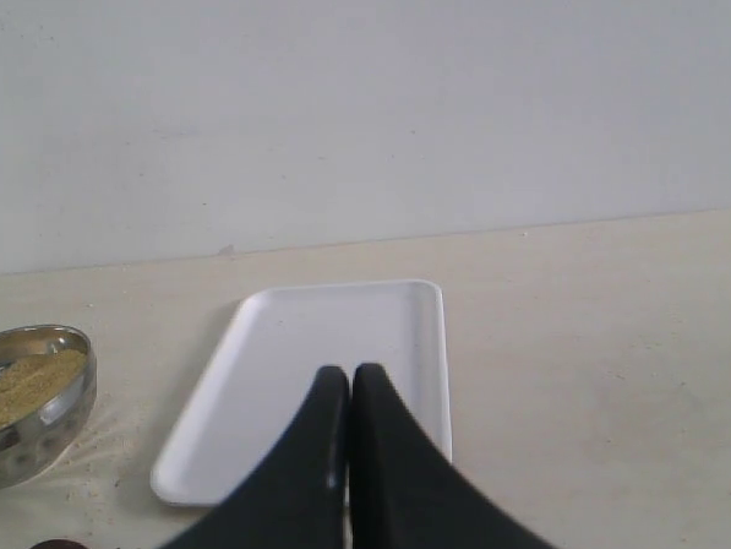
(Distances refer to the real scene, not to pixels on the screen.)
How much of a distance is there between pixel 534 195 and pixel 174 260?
42.7 centimetres

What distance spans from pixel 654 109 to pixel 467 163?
0.192 m

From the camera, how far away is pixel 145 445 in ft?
1.450

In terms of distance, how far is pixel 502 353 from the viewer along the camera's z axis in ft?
1.600

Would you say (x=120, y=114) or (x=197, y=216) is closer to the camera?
(x=120, y=114)

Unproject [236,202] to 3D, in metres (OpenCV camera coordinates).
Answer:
(-0.148, -0.083, 0.689)

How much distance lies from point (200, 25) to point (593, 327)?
1.518 ft

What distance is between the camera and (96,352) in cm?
56.2

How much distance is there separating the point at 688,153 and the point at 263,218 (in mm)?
465

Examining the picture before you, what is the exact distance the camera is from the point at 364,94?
619mm

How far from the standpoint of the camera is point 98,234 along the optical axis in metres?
0.715

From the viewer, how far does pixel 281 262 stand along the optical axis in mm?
683

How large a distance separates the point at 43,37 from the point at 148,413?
0.399m

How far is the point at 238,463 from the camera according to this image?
415 millimetres

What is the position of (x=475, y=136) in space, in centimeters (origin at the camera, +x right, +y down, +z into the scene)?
(11.7, -14.6, 63.7)

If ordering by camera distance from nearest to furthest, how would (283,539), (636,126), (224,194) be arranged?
(283,539) < (636,126) < (224,194)

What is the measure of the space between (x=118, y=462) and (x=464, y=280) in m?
0.344

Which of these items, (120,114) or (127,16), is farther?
(120,114)

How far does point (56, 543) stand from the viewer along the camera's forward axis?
0.354m

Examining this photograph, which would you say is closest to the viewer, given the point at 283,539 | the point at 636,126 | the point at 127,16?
the point at 283,539

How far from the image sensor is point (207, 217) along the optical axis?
69.9cm

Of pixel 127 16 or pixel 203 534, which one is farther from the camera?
pixel 127 16

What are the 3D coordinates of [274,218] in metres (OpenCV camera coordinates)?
(-0.106, -0.065, 0.698)
